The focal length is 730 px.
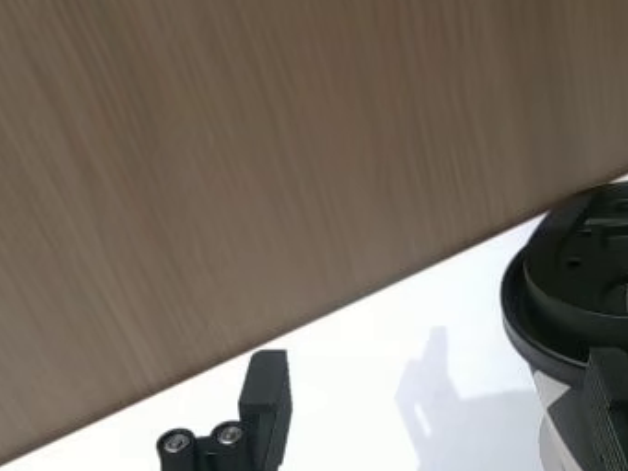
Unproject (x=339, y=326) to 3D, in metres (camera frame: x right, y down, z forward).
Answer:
(0.014, 0.048, 0.386)

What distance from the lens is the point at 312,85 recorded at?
35.1 centimetres

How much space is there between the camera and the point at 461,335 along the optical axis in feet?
1.167

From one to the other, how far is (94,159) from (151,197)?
0.097 feet

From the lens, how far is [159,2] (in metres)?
0.321

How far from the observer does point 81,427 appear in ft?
1.204

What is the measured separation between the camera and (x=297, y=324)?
39.0 cm

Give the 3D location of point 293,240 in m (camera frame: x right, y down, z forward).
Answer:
(-0.009, 0.002, 0.373)

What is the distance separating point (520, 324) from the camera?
0.684 ft

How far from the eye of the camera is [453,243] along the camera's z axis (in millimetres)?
408

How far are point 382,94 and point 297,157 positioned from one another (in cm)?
5.3

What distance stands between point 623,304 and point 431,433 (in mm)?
133

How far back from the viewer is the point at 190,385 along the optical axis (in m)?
0.376

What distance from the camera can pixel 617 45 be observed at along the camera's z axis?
15.77 inches

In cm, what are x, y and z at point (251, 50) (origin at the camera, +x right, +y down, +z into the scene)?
(-2.8, -8.5, 33.8)

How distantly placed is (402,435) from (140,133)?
0.574ft

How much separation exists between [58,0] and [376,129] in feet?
0.505

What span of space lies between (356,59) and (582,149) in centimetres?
15.8
